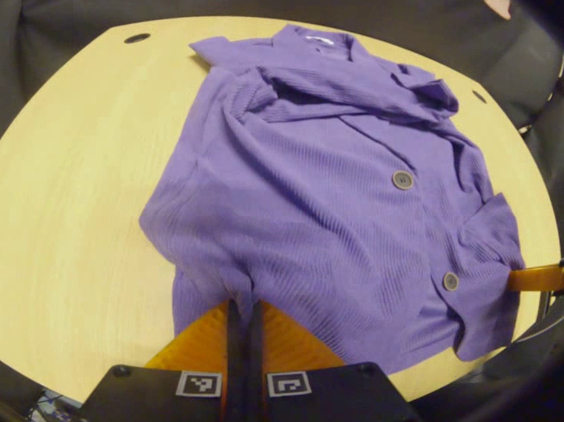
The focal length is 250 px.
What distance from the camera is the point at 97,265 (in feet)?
0.52

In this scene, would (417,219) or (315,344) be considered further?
(417,219)

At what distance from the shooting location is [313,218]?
0.679 ft

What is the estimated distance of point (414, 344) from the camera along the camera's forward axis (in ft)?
0.54

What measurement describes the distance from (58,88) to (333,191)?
481mm

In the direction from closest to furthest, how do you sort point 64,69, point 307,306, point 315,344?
point 315,344 → point 307,306 → point 64,69

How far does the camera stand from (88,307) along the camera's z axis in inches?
5.57

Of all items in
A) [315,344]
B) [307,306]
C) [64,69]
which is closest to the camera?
[315,344]

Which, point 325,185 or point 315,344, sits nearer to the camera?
point 315,344

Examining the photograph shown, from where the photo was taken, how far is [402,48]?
482 mm

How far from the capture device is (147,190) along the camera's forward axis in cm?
19.7

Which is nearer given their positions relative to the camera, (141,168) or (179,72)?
(141,168)

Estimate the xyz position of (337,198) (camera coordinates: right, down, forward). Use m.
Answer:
(0.050, -0.012, 0.217)

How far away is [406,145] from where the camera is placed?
27.1 cm

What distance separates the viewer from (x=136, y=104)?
0.24m

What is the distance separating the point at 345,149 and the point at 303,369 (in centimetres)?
22.7

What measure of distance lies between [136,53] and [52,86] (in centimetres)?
18.0

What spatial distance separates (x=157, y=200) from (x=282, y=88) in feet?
0.66

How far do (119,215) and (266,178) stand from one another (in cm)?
13.6

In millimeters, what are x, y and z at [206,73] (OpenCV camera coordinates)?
(-100, -223, 292)

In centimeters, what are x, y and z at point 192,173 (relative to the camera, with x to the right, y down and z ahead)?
(-7.5, -3.6, 19.8)

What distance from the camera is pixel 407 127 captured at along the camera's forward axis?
28.7 centimetres

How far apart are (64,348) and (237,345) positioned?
17.5 centimetres
